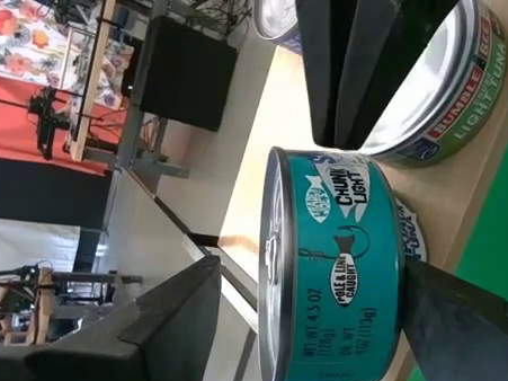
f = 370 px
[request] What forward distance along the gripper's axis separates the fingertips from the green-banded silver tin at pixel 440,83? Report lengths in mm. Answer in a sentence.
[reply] Only counting the approach direction, the green-banded silver tin at pixel 440,83 is forward of the fingertip plane by 48 millimetres.
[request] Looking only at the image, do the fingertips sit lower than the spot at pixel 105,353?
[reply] No.
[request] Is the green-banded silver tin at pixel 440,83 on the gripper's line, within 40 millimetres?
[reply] no
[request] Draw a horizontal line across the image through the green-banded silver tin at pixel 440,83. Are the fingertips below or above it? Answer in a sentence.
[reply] In the image, the fingertips are below the green-banded silver tin at pixel 440,83.
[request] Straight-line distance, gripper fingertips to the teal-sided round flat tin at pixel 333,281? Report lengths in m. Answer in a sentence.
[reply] The Euclidean distance from the gripper fingertips to the teal-sided round flat tin at pixel 333,281 is 0.019 metres.
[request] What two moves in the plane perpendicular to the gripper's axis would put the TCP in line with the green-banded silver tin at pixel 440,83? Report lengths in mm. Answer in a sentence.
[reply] The in-plane displacement from the gripper axis to the green-banded silver tin at pixel 440,83 amounts to 52 millimetres right and 52 millimetres up.
